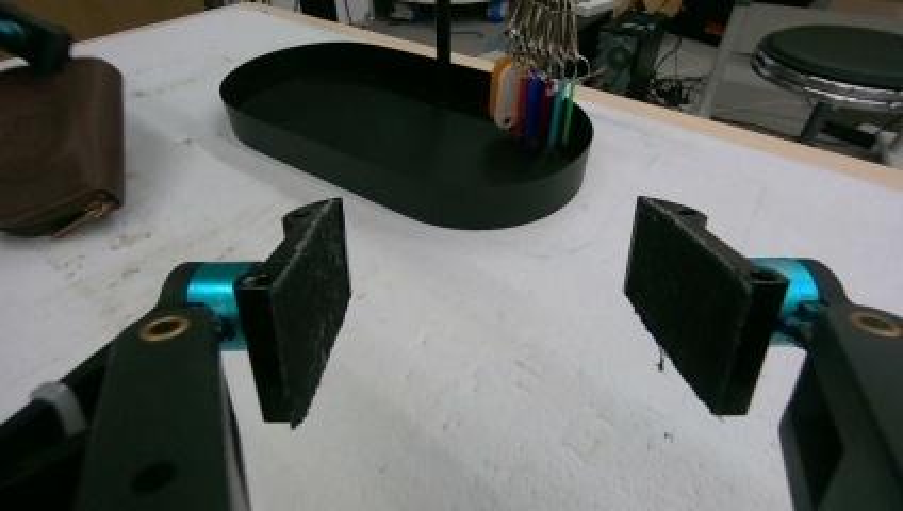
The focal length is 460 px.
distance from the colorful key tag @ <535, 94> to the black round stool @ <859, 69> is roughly 805 mm
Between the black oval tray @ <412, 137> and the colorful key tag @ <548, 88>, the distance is 109 mm.
